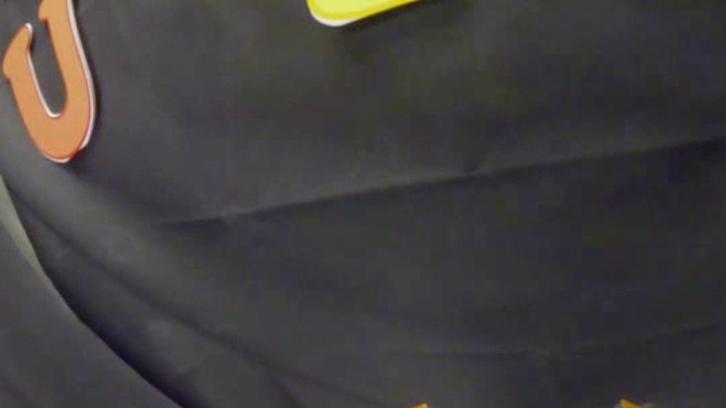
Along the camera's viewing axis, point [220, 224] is 19.5 in out.
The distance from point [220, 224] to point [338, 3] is 12.1 in.
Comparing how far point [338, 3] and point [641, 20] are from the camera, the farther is point [338, 3].
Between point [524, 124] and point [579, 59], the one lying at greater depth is point [524, 124].
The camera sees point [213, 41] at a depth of 14.5 in.
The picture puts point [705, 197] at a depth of 11.1 in.
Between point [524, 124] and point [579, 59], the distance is 2.9 in.
